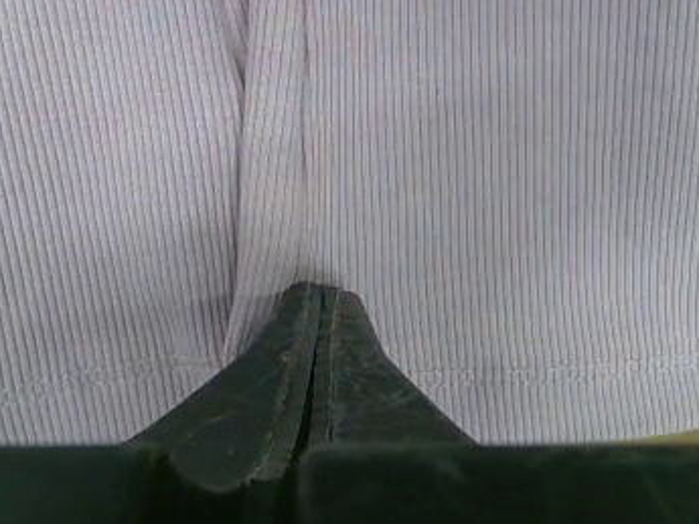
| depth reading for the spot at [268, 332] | 4.6 in |
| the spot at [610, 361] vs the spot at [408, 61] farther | the spot at [610, 361] |
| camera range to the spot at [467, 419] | 6.4 in |
